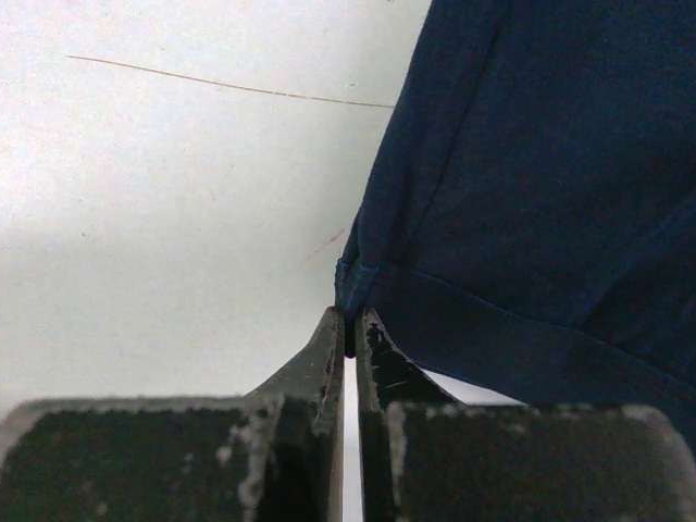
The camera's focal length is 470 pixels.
Question: distance camera pixel column 485, row 376
Give it in m.
Answer: About 0.162m.

Question: Give me the depth of pixel column 591, row 317. Give it in m.
Answer: About 0.153m.

Question: What's the as-the-crow-flies distance from pixel column 598, row 256 to pixel column 591, row 317? Give it in m.
Answer: About 0.021m.

Question: what is distance between pixel column 425, row 164 and pixel column 170, row 392
Give it in m.
Answer: About 0.116m.

Question: Give me the depth of pixel column 170, row 392. Give it in m.
Answer: About 0.163m.

